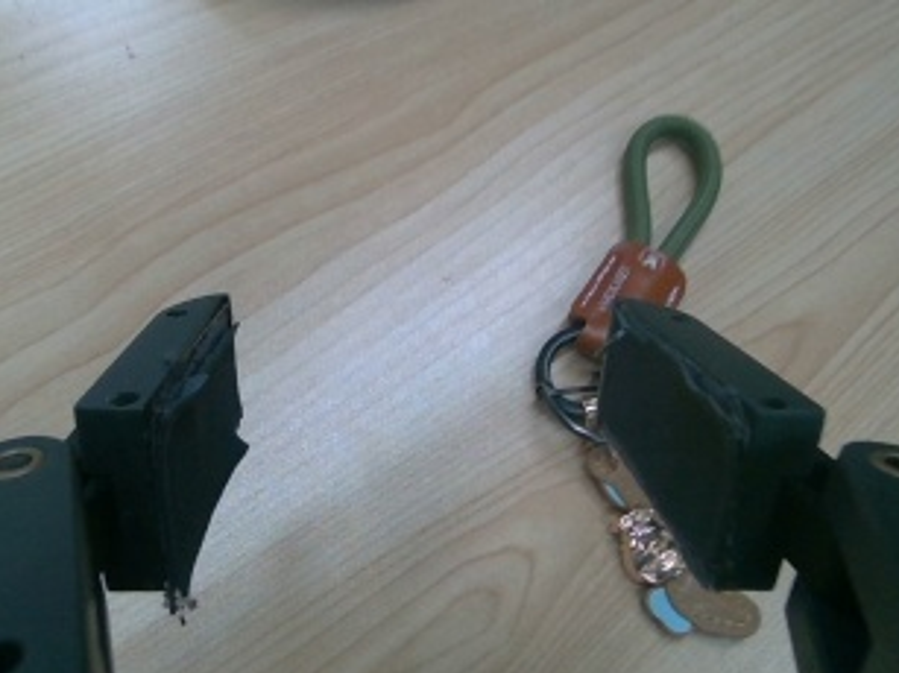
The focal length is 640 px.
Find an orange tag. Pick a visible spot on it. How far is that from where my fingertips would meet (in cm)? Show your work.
Where the fingertips would meet: at (409, 323), depth ≈ 10.8 cm
Orange tag: at (636, 273), depth ≈ 18.7 cm
Forward = object depth - fingertip depth = 18.7 - 10.8 = 7.9 cm
Right of the fingertips ≈ 7.1 cm
Down from the fingertips ≈ -1.8 cm
Total distance = sqrt(forward^2 + right^2 + down^2) = sqrt(7.9^2 + 7.1^2 + (-1.8)^2) = 10.8 cm
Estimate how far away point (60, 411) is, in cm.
17.1
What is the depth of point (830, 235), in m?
0.213
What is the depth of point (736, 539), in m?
0.078
